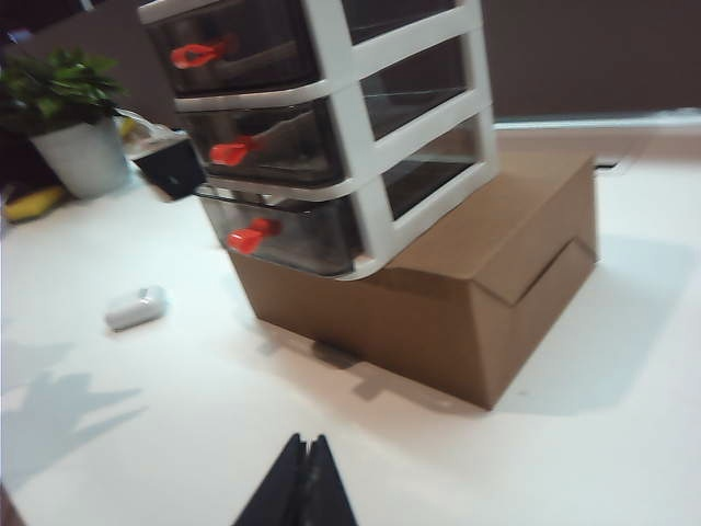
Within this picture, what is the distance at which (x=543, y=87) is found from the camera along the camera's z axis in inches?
25.67

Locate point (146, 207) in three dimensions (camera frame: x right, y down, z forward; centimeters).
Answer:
(-35.0, -8.9, 83.0)

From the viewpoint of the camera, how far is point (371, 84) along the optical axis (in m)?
0.29

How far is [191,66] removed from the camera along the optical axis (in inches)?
10.74

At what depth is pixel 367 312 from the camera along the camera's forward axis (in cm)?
31.7

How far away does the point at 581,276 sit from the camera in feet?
1.20

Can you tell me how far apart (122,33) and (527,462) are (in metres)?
1.36

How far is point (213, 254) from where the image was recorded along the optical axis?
0.59m

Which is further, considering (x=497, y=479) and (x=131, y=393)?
(x=131, y=393)

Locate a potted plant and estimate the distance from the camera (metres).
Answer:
(71, 132), 0.891 metres

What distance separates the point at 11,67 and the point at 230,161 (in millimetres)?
825

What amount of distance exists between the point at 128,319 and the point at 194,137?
245mm

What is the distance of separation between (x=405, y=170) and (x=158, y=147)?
1.07 meters

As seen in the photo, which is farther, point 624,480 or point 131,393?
point 131,393

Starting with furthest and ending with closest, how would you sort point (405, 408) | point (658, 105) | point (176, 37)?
point (658, 105) > point (405, 408) > point (176, 37)

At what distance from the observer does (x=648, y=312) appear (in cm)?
32.8

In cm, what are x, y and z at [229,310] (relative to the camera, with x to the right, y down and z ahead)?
(-11.9, 4.6, 46.7)

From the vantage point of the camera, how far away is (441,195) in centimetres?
31.4

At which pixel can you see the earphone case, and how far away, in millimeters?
(137, 308), 482 millimeters
